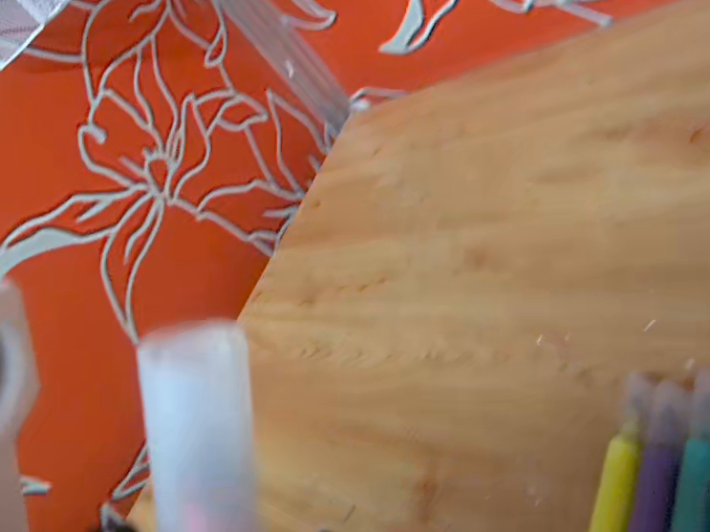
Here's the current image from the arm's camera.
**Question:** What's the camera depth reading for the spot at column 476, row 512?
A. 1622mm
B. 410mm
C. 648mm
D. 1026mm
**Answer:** B.

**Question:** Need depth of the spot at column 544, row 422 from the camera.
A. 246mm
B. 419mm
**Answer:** B.

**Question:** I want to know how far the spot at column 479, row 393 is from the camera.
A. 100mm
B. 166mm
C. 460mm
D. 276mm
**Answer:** C.

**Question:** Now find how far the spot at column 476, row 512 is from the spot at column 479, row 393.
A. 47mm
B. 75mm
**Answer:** B.

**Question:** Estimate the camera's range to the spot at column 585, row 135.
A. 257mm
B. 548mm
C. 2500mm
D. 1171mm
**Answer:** B.

